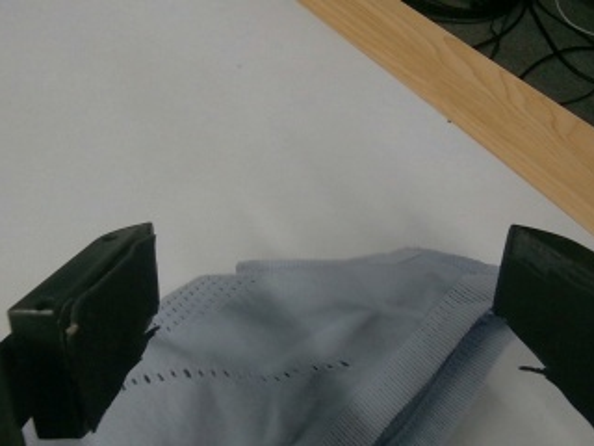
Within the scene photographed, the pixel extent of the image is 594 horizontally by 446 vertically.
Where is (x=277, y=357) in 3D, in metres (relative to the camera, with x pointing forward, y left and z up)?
(0.170, 0.008, -0.057)

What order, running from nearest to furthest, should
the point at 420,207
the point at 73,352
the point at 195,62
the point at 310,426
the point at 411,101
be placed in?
1. the point at 73,352
2. the point at 310,426
3. the point at 420,207
4. the point at 411,101
5. the point at 195,62

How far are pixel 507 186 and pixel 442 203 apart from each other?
42 mm

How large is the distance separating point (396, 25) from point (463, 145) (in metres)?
0.162

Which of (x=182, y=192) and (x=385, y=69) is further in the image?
(x=385, y=69)

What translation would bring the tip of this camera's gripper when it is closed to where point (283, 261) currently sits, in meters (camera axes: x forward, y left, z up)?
(0.098, 0.013, -0.013)

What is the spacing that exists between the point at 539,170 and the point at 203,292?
0.757 ft

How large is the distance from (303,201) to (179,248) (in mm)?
74

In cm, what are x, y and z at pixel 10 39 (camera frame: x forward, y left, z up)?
(31.4, 23.0, 14.7)

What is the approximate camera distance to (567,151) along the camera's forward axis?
0.279 meters

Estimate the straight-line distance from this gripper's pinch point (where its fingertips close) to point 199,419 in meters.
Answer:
0.093

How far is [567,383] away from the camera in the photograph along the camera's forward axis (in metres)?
0.074

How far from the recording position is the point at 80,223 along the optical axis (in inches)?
8.80

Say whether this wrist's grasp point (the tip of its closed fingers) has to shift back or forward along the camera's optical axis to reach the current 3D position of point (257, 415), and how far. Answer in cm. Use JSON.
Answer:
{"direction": "forward", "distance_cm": 4.6}

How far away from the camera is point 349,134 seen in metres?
0.261

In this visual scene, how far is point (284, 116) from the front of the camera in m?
0.270

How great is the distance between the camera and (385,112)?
0.889ft

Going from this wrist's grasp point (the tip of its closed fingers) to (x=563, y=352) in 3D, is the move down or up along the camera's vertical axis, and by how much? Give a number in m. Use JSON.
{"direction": "down", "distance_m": 0.017}

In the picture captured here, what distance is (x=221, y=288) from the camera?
18.8cm

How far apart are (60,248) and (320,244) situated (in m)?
0.141

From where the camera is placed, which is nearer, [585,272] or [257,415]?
[585,272]

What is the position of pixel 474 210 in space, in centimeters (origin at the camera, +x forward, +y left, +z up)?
(23.0, -10.0, 0.7)

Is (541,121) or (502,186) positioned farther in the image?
(541,121)

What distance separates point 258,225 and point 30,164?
152 millimetres

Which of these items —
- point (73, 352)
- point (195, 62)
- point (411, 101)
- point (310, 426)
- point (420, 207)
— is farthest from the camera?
point (195, 62)

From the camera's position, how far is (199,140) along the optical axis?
258 mm

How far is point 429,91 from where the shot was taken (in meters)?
0.310
